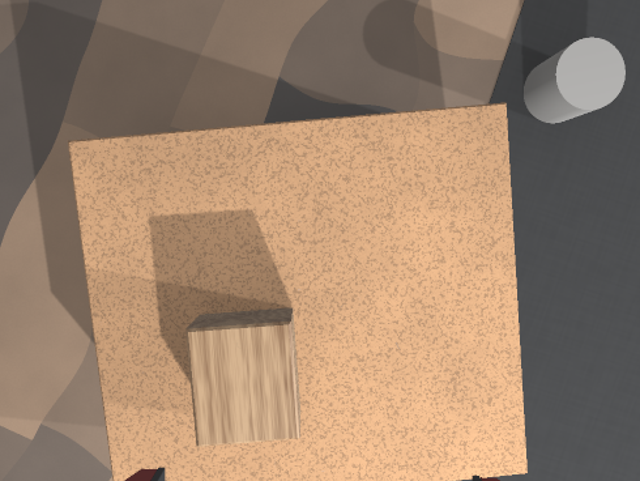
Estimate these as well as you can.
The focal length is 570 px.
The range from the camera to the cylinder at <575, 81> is 28.1 centimeters.
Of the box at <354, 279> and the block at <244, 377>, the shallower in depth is the block.
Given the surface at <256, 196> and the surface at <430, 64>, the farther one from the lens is the surface at <430, 64>.
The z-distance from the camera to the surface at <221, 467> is 23.5 centimeters.
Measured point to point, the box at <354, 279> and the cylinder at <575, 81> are 15.2 centimeters apart.
